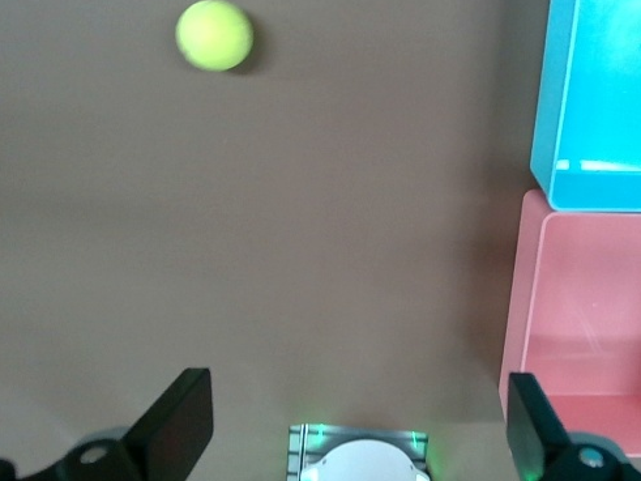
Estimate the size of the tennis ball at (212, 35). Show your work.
Real span ~ 7.1 cm
Endpoints: (188, 60), (239, 9)
Span in the image = sqrt((239 - 188)**2 + (60 - 9)**2) = 72 px
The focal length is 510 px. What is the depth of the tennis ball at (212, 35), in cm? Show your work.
Depth = focal length * real span / span in the image = 510 * 7.1 / 72 = 50.3 cm
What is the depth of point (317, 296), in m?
0.631
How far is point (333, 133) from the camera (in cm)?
56.8
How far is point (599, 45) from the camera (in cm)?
55.0
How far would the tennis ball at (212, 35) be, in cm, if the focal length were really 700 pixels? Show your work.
Depth = focal length * real span / span in the image = 700 * 7.1 / 72 = 69.0 cm
